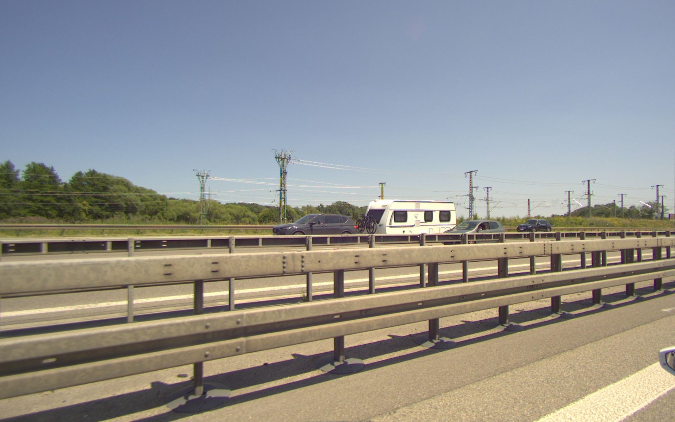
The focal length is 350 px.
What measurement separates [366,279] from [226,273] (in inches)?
169

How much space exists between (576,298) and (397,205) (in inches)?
580

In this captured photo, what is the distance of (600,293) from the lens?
22.6 feet

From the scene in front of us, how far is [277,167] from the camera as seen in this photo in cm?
5199

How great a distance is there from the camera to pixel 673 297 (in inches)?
260

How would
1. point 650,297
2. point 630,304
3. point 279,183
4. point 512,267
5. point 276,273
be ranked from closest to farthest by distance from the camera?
point 276,273 → point 630,304 → point 650,297 → point 512,267 → point 279,183

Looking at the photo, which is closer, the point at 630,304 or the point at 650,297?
the point at 630,304

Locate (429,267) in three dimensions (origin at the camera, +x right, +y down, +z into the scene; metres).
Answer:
(1.07, 0.62, 4.12)

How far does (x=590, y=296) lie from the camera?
6118 millimetres

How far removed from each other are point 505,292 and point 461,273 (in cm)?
379

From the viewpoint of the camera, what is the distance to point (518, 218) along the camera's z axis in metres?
53.2

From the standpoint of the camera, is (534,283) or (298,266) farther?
(534,283)

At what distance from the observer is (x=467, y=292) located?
3.96 m

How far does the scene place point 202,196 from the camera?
2760 inches

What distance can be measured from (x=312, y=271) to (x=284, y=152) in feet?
167

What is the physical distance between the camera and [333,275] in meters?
3.46

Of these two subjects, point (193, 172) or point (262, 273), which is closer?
point (262, 273)

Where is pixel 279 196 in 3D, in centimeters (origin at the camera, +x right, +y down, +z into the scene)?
(-914, -253, 5219)

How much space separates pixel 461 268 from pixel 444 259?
4.33 meters

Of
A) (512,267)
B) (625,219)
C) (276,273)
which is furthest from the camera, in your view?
(625,219)

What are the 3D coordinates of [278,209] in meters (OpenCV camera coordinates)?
(-9.18, -0.56, 52.08)

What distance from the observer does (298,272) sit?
3.09 meters

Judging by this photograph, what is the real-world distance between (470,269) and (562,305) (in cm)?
415
